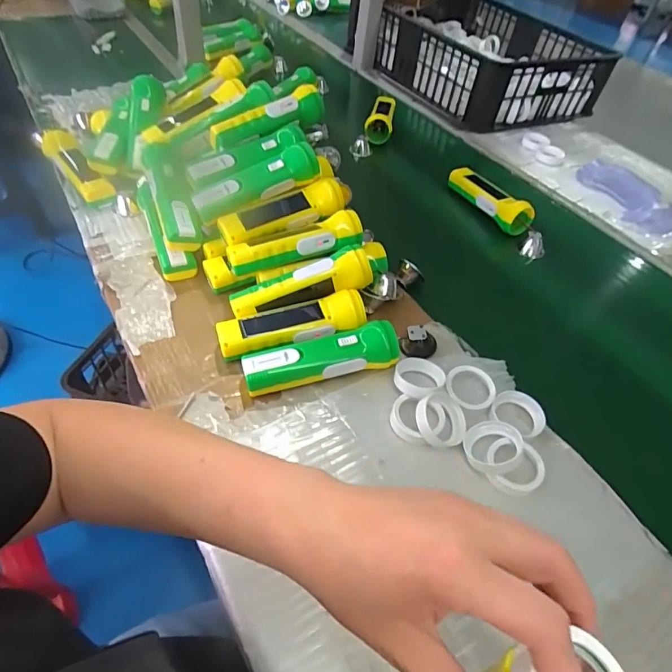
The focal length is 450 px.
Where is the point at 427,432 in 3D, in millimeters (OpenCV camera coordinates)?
(89, 94, 435)

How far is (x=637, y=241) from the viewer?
29.29 inches

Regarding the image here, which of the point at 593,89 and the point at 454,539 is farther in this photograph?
the point at 593,89

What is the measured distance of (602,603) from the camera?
358mm

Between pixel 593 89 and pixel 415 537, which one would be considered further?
pixel 593 89

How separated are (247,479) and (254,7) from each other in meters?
1.790

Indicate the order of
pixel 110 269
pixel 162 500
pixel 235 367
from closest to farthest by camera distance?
pixel 162 500 < pixel 235 367 < pixel 110 269

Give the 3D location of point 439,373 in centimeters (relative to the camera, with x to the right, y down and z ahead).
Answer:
(11.2, 4.1, 48.8)

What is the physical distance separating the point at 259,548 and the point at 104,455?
117mm

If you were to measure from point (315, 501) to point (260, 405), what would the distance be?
0.773 ft

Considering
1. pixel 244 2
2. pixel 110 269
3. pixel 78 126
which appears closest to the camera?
pixel 110 269

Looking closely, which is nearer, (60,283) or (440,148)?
(440,148)

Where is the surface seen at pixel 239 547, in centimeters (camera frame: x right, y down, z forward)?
(-5.1, 11.2, 23.7)

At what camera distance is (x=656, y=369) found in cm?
60.3

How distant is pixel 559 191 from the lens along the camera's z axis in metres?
0.813

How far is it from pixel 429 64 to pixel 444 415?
0.897 meters

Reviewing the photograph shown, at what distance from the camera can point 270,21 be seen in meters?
1.507

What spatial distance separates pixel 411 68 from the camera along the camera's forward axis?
3.452ft

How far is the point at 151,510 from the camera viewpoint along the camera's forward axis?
0.264 meters

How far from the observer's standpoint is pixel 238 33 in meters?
1.166

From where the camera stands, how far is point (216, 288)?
0.549 m

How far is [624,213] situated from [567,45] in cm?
58.0

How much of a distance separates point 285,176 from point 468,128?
1.957ft
